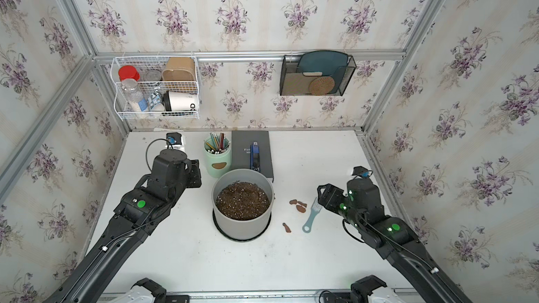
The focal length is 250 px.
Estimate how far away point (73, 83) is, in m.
0.82
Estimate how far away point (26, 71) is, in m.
0.68
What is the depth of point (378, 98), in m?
1.14
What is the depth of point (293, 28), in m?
0.92
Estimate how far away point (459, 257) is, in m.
0.78
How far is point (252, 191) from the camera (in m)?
0.90
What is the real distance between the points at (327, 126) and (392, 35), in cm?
47.4
